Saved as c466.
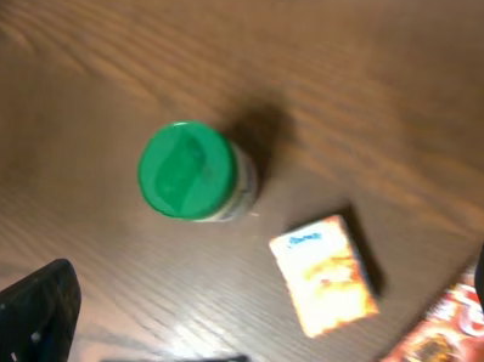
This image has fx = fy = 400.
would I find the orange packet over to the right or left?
Right.
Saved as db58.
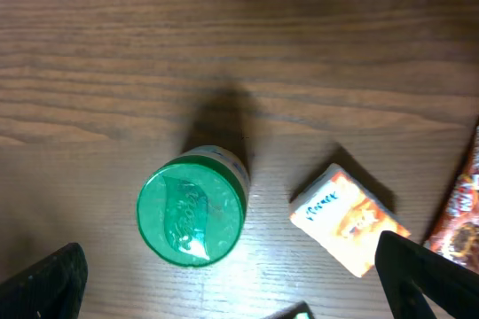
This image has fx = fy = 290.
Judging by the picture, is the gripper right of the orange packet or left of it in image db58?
Left.
